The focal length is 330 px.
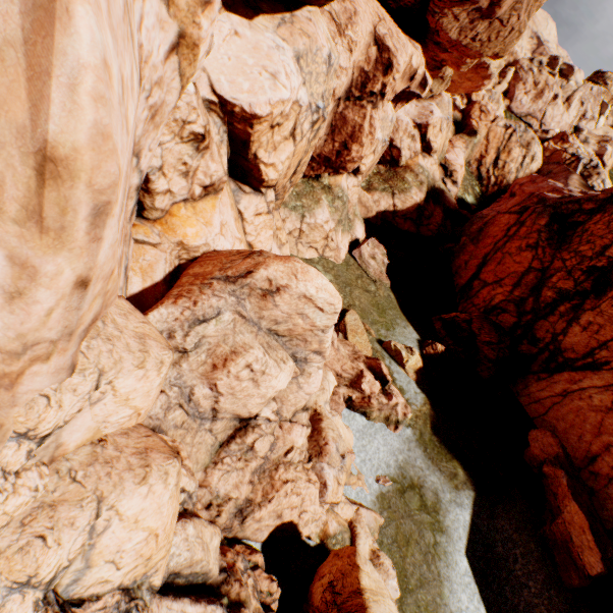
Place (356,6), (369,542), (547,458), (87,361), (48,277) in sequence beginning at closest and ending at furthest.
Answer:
(48,277), (87,361), (369,542), (356,6), (547,458)

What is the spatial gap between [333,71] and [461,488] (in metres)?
17.5

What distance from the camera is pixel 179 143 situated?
8211 millimetres

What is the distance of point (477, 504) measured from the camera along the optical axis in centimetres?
1359

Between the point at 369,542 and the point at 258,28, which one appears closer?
the point at 258,28

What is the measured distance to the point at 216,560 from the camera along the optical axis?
5.61 meters

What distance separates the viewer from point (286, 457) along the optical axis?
9791 mm

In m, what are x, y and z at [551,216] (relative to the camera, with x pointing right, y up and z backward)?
(16.21, 6.00, -21.57)

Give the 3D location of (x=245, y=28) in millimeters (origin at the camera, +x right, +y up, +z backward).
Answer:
(-1771, 8124, -9294)

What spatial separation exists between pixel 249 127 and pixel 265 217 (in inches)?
148

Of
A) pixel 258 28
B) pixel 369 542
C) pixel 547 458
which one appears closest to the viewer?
pixel 258 28

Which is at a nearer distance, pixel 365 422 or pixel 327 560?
pixel 327 560

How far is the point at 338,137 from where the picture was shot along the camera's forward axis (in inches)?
662

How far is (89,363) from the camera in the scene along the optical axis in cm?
341

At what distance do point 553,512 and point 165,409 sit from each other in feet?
51.3

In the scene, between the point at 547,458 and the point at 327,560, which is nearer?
the point at 327,560

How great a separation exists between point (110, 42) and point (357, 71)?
1596 cm

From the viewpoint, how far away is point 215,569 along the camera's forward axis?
5491 millimetres

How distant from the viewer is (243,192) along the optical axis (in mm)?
11495

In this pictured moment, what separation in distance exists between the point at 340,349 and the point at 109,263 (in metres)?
11.7

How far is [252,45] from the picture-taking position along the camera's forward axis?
9.27 metres

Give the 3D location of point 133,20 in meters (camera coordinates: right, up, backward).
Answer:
(-2.37, 3.92, -4.36)

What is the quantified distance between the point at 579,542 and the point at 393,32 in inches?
895
